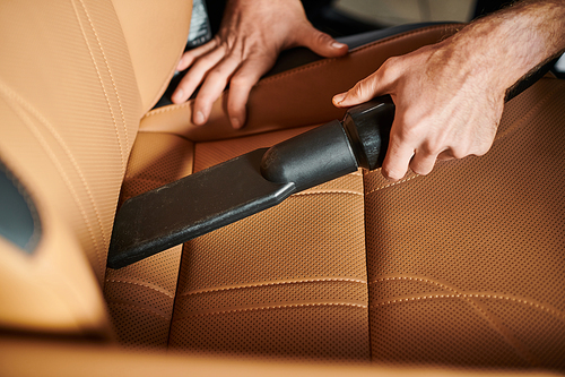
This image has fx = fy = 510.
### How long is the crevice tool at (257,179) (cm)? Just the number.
37.0

